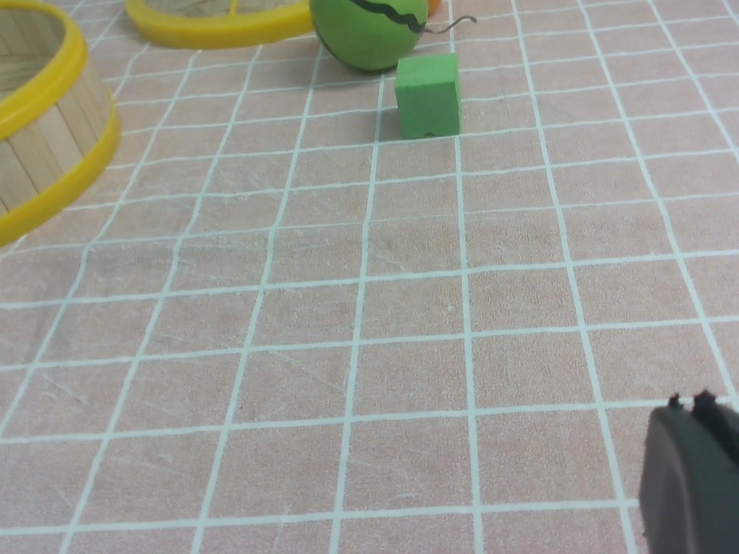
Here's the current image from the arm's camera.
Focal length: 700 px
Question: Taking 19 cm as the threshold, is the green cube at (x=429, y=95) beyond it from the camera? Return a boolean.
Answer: True

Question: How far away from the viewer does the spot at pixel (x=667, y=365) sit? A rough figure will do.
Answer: 26 cm.

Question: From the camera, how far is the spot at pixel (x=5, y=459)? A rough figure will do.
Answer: 29 cm.

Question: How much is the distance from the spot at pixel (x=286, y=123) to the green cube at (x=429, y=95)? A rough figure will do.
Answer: 10 cm.

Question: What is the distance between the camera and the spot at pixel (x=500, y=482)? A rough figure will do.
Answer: 24 cm.

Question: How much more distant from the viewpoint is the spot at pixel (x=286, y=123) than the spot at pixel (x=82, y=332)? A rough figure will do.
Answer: 11 cm.

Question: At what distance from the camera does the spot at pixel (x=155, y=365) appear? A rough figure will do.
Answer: 31 cm.

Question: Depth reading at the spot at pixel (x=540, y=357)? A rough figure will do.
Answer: 28 cm.

